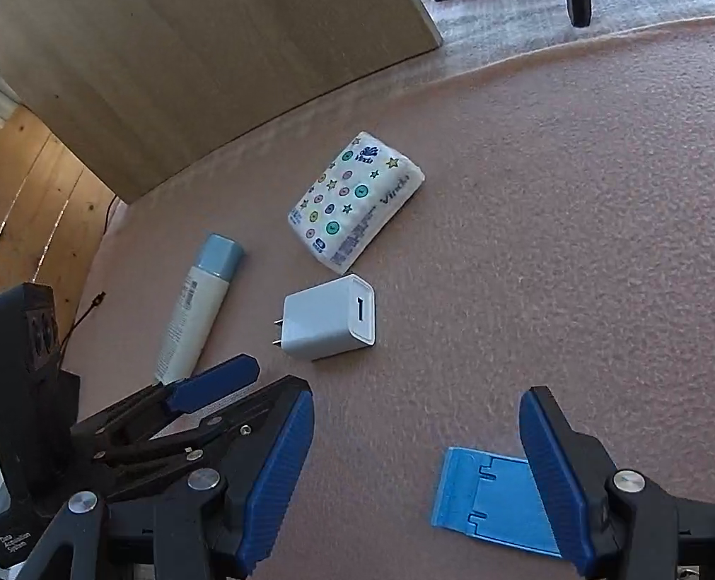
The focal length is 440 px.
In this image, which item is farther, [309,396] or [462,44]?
[462,44]

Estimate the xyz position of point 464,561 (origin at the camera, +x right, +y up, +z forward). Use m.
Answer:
(0.041, -0.113, 0.151)

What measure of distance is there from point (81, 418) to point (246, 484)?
20.35 inches

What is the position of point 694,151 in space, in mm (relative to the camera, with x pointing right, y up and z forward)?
(154, 65, 150)

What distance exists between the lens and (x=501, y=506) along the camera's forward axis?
5.83 inches

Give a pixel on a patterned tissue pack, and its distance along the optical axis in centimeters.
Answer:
[356, 198], 23.4 centimeters

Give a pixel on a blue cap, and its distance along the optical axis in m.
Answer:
(221, 257), 0.311 m

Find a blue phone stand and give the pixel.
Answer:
(491, 499)

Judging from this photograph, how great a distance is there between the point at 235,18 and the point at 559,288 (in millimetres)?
338

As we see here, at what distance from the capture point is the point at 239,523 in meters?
0.070

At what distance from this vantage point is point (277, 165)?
364mm

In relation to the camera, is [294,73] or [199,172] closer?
[294,73]

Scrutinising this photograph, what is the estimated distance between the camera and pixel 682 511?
0.194 ft

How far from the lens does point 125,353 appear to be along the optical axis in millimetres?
421

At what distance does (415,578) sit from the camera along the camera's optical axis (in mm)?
160

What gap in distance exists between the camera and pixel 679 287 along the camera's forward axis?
13.8cm

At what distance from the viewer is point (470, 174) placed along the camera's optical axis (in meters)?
0.228

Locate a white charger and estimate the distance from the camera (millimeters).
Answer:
(332, 326), 214 millimeters

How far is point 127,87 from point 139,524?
0.493 metres

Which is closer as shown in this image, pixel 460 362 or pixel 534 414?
pixel 534 414

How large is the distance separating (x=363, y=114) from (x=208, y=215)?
7.39 inches
